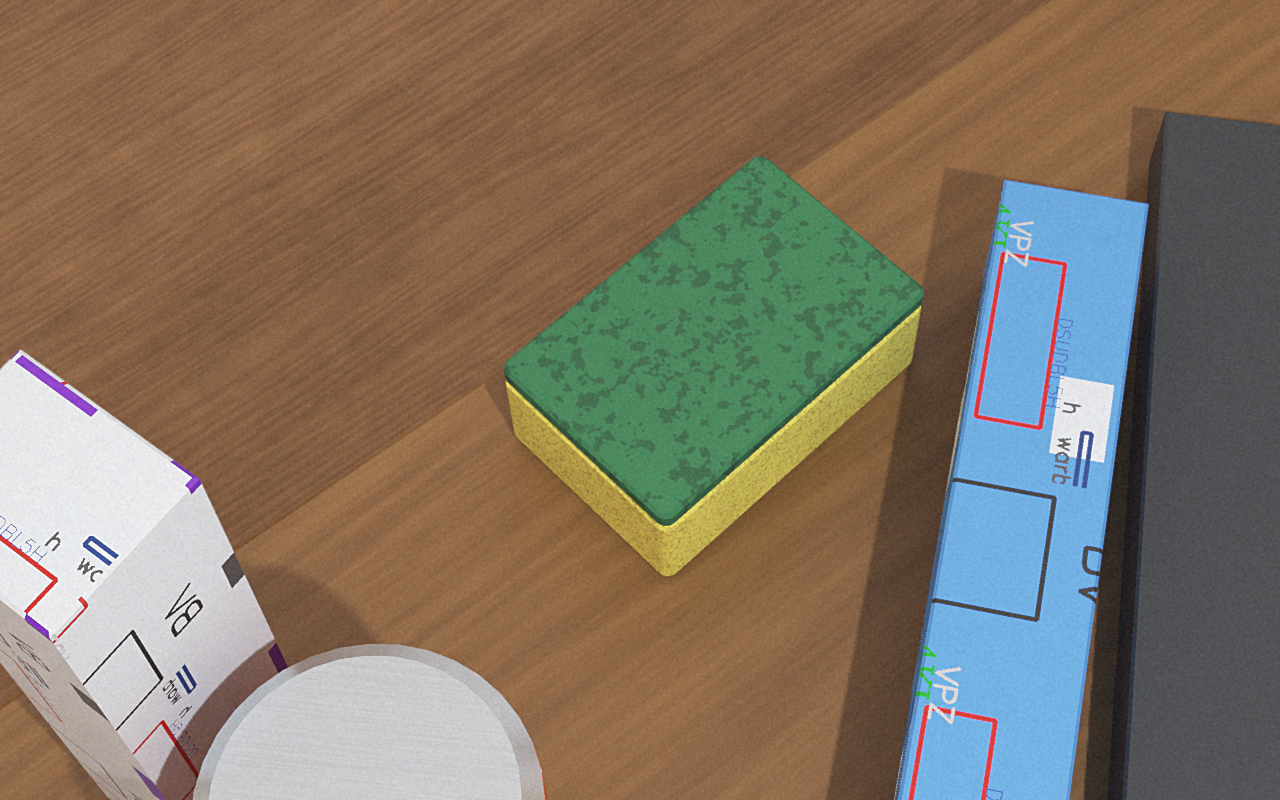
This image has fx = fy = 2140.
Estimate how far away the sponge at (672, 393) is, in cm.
54.9
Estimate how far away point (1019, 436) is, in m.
0.51
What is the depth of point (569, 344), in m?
0.54
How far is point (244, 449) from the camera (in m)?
1.48
